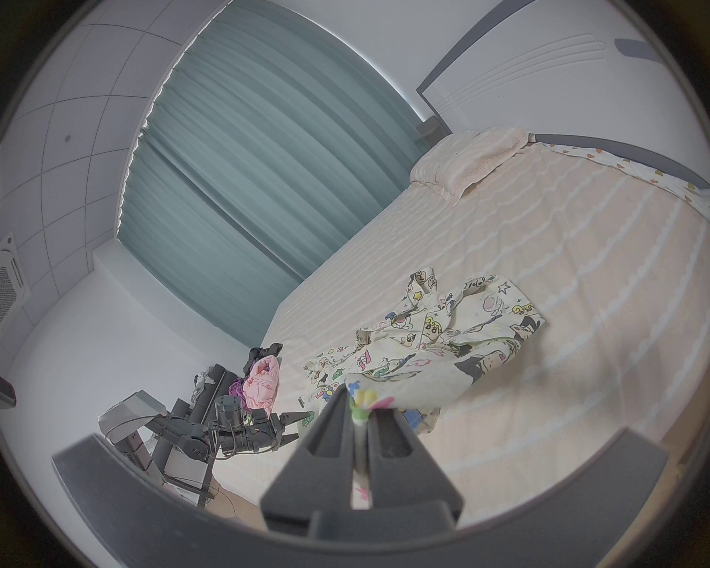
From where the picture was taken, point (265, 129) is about 116.9 cm away.
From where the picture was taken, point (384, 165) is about 137.9 cm away.
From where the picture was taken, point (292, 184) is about 142.7 cm away.
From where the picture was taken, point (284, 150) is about 127.5 cm away.
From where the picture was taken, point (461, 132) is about 77.9 cm away.
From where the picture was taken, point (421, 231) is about 65.8 cm away.
